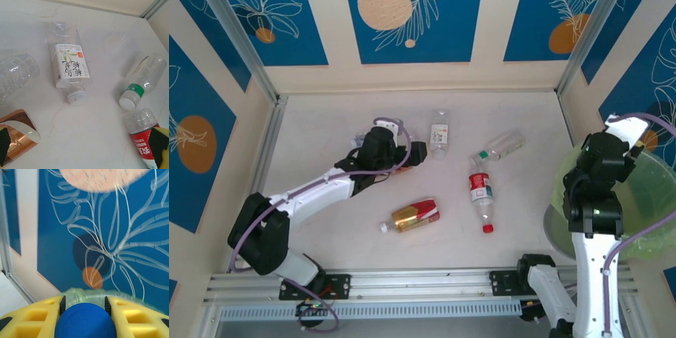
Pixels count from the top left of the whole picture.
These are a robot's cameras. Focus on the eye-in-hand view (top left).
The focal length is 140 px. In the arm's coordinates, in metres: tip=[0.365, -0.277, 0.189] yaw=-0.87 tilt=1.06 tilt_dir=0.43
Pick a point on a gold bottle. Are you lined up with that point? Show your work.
Gold bottle: at (20, 131)
Where the gripper would land, going straight down: (33, 155)
Gap right in the image: about -0.031 m
Gap up in the image: about 0.021 m
Image right, in the arm's axes = (cos(yaw), sin(yaw)) = (cos(-0.87), sin(-0.87)) = (0.645, -0.764)
Image up, in the arm's axes = (-sin(yaw), cos(yaw)) = (0.764, 0.645)
Move = gap right * image right + gap up * image up = -0.031 * (0.645, -0.764) + 0.021 * (0.764, 0.645) = (-0.004, 0.037) m
Goal = tip + move = (0.365, -0.277) + (-0.004, 0.037) = (0.361, -0.240) m
Distance to move = sqrt((-0.004)^2 + 0.037^2) = 0.037 m
Lined up (within 0.02 m)? 0.037 >= 0.02, so no
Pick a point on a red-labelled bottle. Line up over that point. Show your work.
Red-labelled bottle: at (142, 134)
Where the gripper would land, going straight down: (33, 155)
Gap right in the image: about 0.197 m
Gap up in the image: about 0.038 m
Image right, in the arm's axes = (cos(yaw), sin(yaw)) = (cos(-0.87), sin(-0.87)) = (0.645, -0.764)
Image up, in the arm's axes = (-sin(yaw), cos(yaw)) = (0.764, 0.645)
Move = gap right * image right + gap up * image up = 0.197 * (0.645, -0.764) + 0.038 * (0.764, 0.645) = (0.156, -0.126) m
Goal = tip + move = (0.365, -0.277) + (0.156, -0.126) = (0.521, -0.403) m
Distance to move = sqrt(0.156^2 + (-0.126)^2) = 0.201 m
Lined up before moving (within 0.02 m)? 0.201 >= 0.02, so no
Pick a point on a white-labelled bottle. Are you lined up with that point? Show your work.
White-labelled bottle: at (70, 68)
Where the gripper would land, going straight down: (33, 155)
Gap right in the image: about 0.039 m
Gap up in the image: about 0.148 m
Image right, in the arm's axes = (cos(yaw), sin(yaw)) = (cos(-0.87), sin(-0.87)) = (0.645, -0.764)
Image up, in the arm's axes = (-sin(yaw), cos(yaw)) = (0.764, 0.645)
Move = gap right * image right + gap up * image up = 0.039 * (0.645, -0.764) + 0.148 * (0.764, 0.645) = (0.138, 0.066) m
Goal = tip + move = (0.365, -0.277) + (0.138, 0.066) = (0.503, -0.211) m
Distance to move = sqrt(0.138^2 + 0.066^2) = 0.153 m
Lined up (within 0.02 m)? 0.153 >= 0.02, so no
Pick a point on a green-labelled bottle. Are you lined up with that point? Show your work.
Green-labelled bottle: at (142, 82)
Where the gripper would land, going straight down: (33, 155)
Gap right in the image: about 0.226 m
Gap up in the image: about 0.158 m
Image right, in the arm's axes = (cos(yaw), sin(yaw)) = (cos(-0.87), sin(-0.87)) = (0.645, -0.764)
Image up, in the arm's axes = (-sin(yaw), cos(yaw)) = (0.764, 0.645)
Move = gap right * image right + gap up * image up = 0.226 * (0.645, -0.764) + 0.158 * (0.764, 0.645) = (0.266, -0.071) m
Goal = tip + move = (0.365, -0.277) + (0.266, -0.071) = (0.631, -0.348) m
Distance to move = sqrt(0.266^2 + (-0.071)^2) = 0.275 m
Lined up (within 0.02 m)? 0.275 >= 0.02, so no
